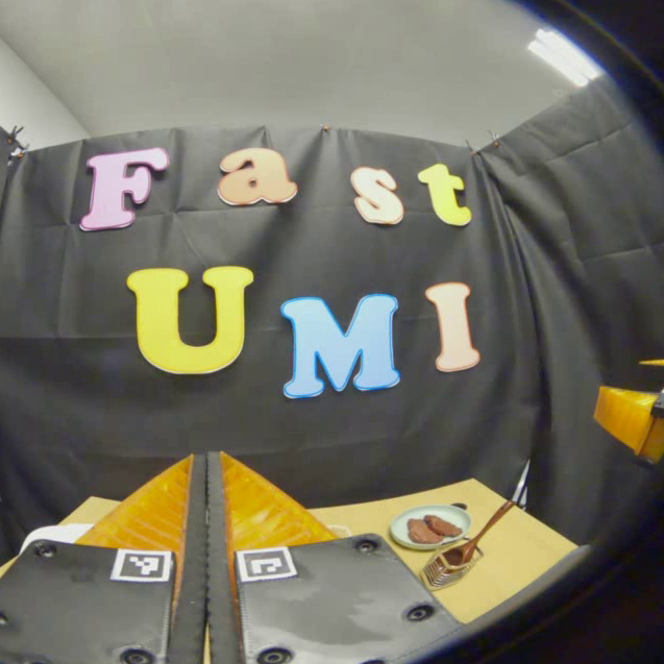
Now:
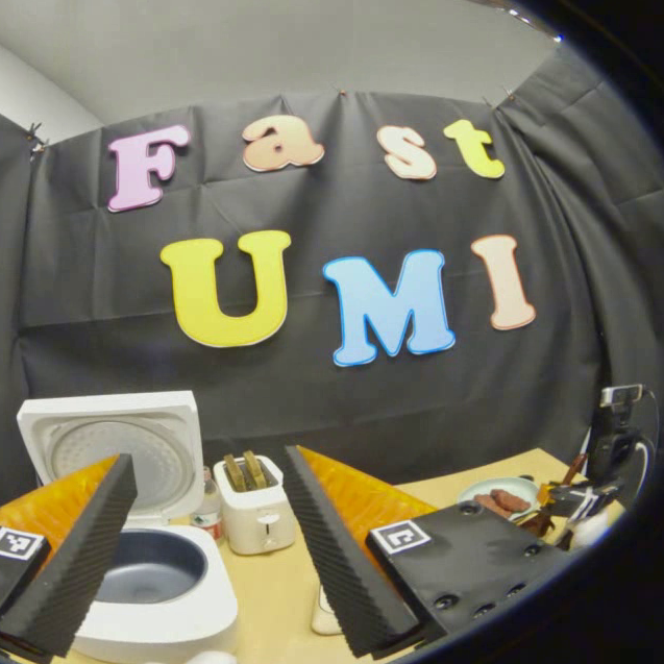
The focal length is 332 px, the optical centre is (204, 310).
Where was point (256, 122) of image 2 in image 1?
[235, 153]
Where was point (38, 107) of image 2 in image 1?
[24, 109]
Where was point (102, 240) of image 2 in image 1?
[71, 257]
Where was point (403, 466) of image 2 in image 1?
[342, 490]
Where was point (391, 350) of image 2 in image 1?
[338, 386]
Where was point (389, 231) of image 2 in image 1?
[348, 274]
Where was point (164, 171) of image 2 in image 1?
[138, 194]
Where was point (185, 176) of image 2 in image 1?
[158, 202]
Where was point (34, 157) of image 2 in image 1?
[12, 162]
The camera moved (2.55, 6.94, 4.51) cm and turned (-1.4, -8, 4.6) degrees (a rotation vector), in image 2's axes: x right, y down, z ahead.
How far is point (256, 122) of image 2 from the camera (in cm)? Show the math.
Same point in image 1: (235, 153)
Lens distortion: too large to triangulate
Estimated depth ≈ 98.3 cm
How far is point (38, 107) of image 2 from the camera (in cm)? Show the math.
Same point in image 1: (24, 109)
Lens distortion: too large to triangulate
Estimated depth ≈ 186.7 cm
